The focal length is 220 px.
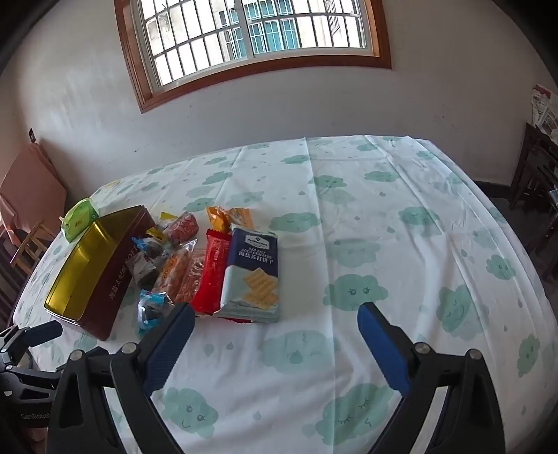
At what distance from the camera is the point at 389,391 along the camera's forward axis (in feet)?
0.42

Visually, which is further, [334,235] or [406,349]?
[334,235]

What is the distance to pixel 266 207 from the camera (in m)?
0.34

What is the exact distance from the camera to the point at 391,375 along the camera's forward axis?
0.213ft

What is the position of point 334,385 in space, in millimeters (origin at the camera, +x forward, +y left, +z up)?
(145, -50, -120)

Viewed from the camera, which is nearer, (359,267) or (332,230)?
(359,267)

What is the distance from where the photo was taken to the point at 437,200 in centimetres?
28.2

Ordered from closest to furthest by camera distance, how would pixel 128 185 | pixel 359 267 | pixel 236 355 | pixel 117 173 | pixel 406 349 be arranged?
1. pixel 406 349
2. pixel 236 355
3. pixel 359 267
4. pixel 128 185
5. pixel 117 173

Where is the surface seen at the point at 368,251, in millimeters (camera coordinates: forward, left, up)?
(240, -113, -12)

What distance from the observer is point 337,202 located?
0.32 meters

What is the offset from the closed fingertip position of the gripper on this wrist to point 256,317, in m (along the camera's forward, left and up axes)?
(0.060, 0.018, -0.034)

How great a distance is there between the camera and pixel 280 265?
250mm

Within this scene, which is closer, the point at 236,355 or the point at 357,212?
the point at 236,355

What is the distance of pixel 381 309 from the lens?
0.19 meters

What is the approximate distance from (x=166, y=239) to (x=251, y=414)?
0.26 meters

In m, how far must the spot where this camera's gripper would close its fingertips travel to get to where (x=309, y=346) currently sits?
0.08

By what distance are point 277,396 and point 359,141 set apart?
0.56 meters

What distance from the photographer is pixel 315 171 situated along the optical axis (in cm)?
39.3

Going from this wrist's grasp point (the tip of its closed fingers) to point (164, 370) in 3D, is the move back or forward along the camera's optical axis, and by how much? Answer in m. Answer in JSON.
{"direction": "back", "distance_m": 0.059}

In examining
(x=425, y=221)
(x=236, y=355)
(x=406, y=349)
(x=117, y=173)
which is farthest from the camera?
(x=117, y=173)

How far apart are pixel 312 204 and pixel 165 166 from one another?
554mm

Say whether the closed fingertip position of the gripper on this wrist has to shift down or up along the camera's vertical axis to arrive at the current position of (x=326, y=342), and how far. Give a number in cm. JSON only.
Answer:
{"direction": "down", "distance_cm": 5.5}

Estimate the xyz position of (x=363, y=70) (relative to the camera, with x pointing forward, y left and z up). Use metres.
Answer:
(0.804, -0.479, 0.915)

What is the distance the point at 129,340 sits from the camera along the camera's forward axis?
199 mm

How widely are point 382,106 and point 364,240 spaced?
3.725 ft

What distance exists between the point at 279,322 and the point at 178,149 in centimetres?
141.4

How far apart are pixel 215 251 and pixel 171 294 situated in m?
0.07
